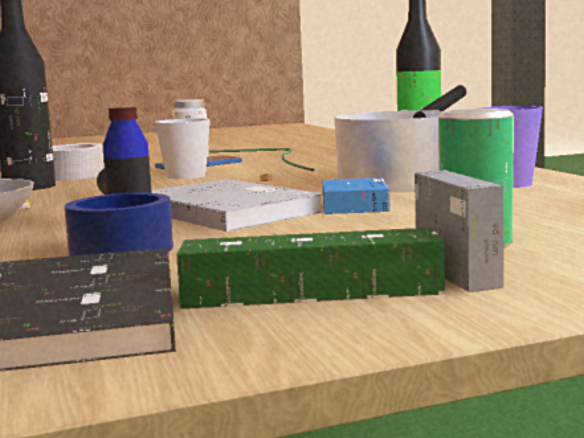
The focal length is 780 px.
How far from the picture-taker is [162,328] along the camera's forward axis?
475 millimetres

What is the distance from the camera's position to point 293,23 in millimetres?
2199

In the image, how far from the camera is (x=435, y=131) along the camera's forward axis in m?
0.99

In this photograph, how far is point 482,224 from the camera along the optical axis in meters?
0.55

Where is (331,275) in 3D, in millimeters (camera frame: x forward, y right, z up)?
(556, 29, -41)

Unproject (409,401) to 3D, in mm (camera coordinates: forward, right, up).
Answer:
(444, 67, -104)

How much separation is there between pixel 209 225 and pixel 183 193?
0.371 feet

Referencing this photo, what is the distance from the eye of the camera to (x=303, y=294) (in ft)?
1.83

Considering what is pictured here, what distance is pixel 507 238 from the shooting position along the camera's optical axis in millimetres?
679

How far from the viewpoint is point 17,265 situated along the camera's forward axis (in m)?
0.63

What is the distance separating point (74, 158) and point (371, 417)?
92.4 centimetres

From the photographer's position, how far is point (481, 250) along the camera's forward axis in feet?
1.83

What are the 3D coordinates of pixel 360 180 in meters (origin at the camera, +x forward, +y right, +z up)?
(0.939, 0.084, 0.047)

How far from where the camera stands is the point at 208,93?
2163 millimetres

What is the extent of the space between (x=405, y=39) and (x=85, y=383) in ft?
3.21
